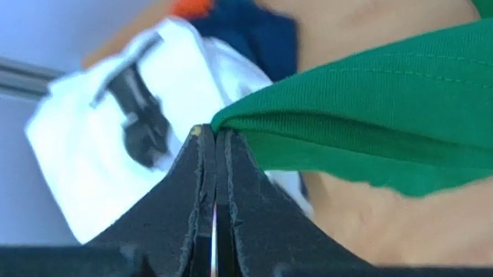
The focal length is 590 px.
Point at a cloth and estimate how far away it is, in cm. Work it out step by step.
Position in the image: (258, 31)
Edges: (214, 3), (297, 63)
Apparent size = √((297 − 214)² + (63 − 3)²) = 102 px
True size ≈ 10.3 cm
Depth = focal length × true size ÷ apparent size = 590 × 10.3 ÷ 102 = 59.6 cm
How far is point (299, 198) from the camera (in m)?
0.520
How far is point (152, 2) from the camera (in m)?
0.705
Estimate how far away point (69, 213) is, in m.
0.572
